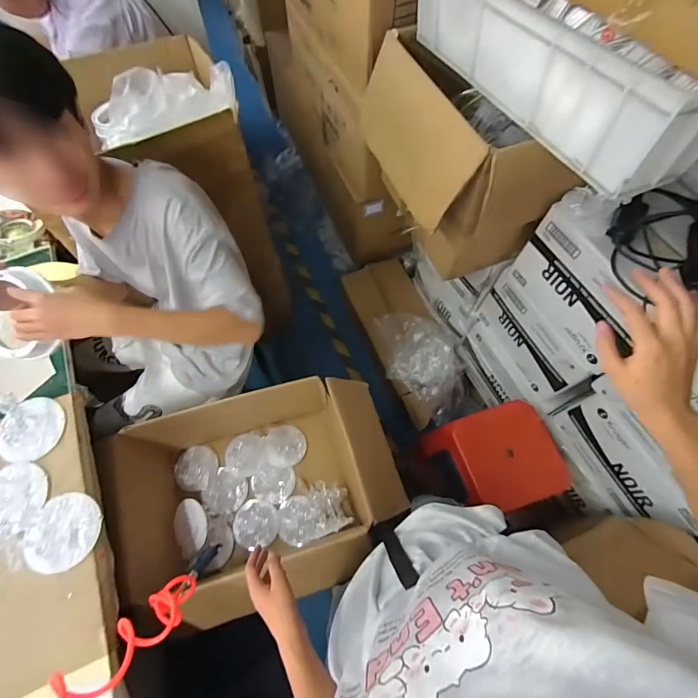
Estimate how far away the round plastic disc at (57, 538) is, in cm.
69.1
